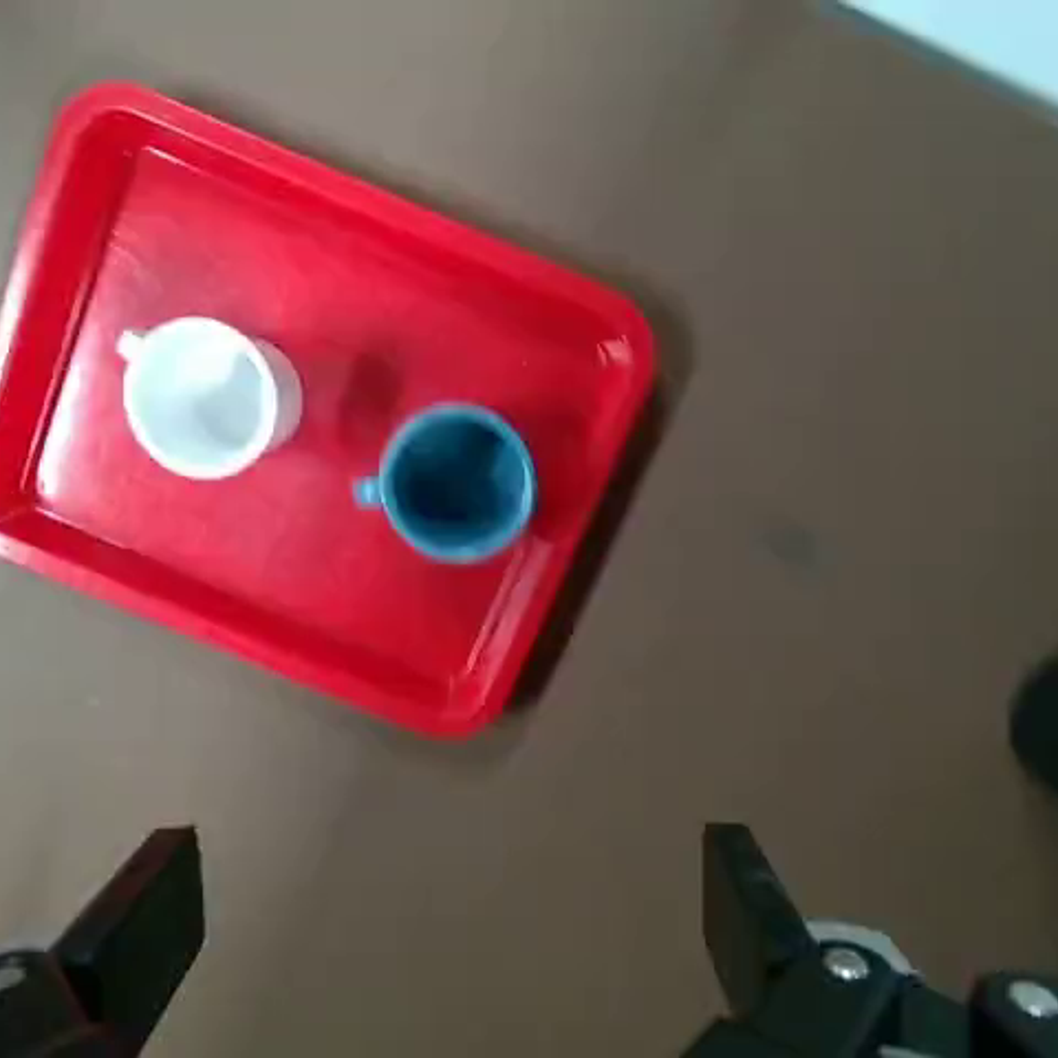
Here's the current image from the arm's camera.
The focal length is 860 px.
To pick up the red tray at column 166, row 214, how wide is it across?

33.1 centimetres.

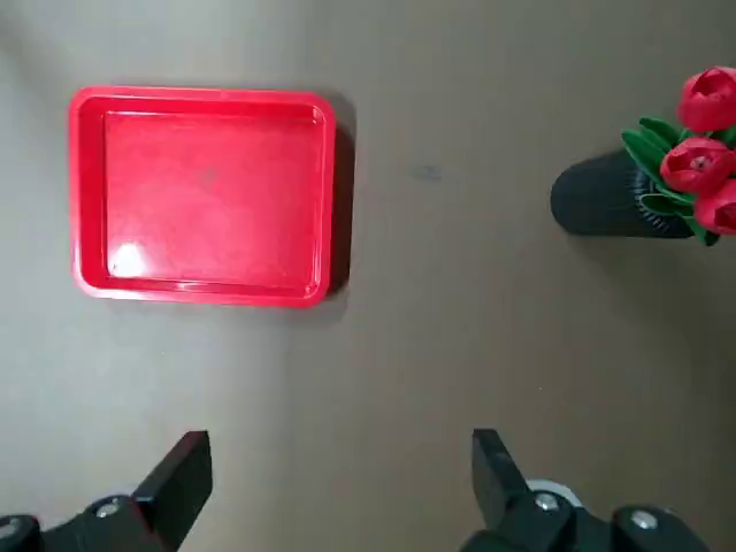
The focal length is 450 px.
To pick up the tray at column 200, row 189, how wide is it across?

32.9 centimetres.

